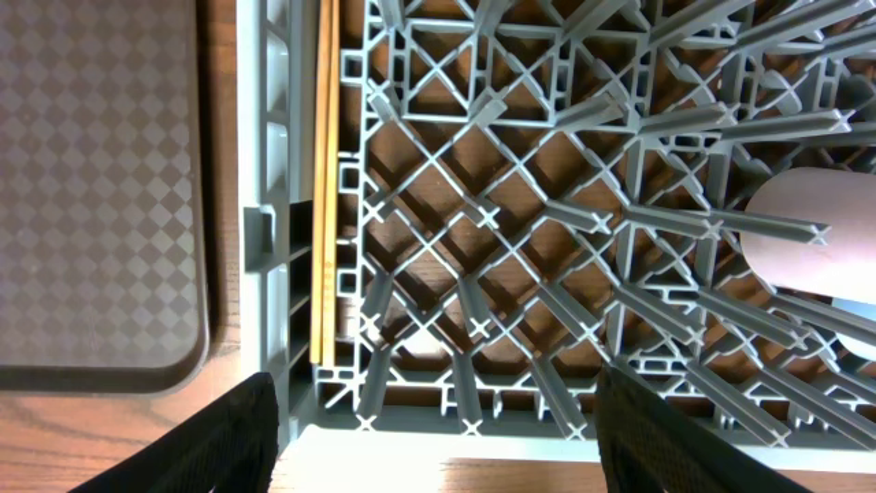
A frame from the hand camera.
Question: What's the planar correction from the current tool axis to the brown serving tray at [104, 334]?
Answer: 229 mm left, then 112 mm down

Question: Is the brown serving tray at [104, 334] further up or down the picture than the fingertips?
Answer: Up

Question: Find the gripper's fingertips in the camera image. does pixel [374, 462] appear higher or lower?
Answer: Lower

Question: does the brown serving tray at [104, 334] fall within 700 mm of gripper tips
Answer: Yep

